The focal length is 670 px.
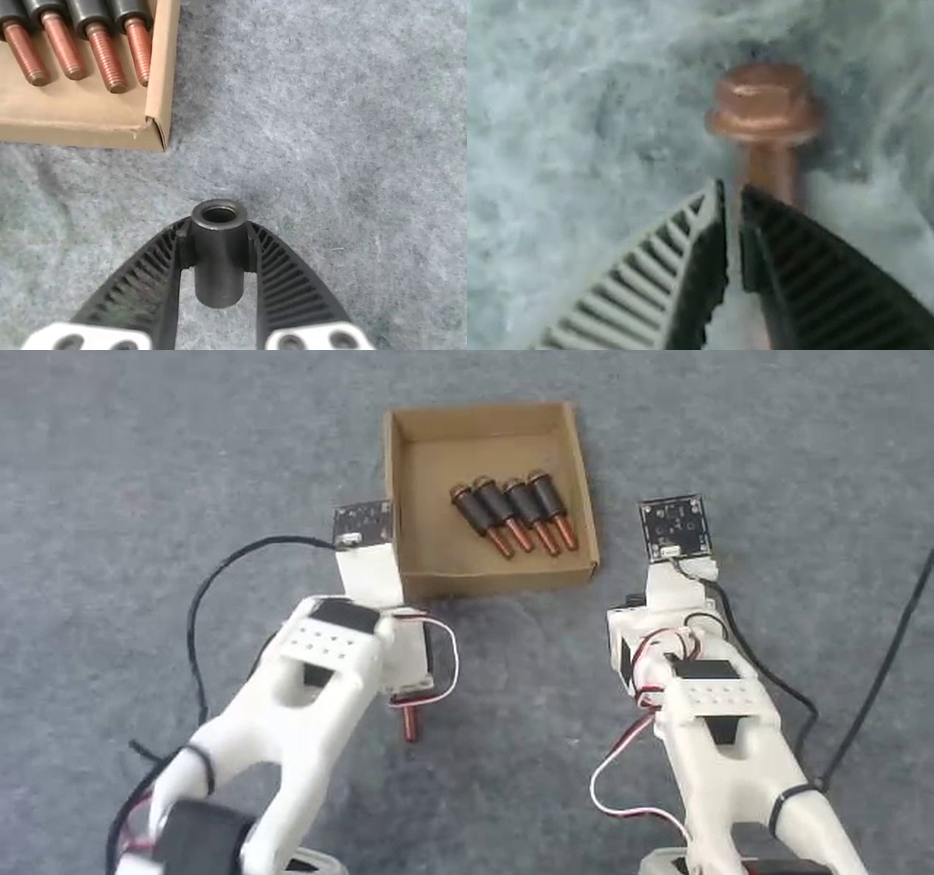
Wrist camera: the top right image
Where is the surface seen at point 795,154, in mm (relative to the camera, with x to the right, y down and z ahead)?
(18, -4, 126)

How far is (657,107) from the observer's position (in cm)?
12.4

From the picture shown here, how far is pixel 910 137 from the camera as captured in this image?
126 millimetres

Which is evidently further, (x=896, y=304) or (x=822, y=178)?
(x=822, y=178)

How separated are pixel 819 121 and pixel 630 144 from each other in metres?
0.035

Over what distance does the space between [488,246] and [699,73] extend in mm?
50

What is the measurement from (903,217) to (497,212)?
76 millimetres

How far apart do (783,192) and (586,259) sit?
0.129 ft

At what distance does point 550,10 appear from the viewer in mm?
119

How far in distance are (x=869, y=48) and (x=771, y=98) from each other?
0.021 meters

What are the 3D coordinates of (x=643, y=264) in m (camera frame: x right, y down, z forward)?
(-0.008, 0.013, 0.105)

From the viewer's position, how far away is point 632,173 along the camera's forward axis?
5.02 inches

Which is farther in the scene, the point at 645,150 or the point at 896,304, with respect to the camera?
the point at 645,150

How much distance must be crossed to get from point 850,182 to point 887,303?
3.9 cm

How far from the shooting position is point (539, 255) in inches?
5.22

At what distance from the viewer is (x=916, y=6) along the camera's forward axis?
0.118 meters

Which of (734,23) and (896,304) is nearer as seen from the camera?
(896,304)

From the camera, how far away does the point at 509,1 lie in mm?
119

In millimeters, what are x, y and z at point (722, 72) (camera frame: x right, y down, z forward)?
(4, -19, 122)

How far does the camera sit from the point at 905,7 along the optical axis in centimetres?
11.8

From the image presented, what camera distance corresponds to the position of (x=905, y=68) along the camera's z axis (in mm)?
121
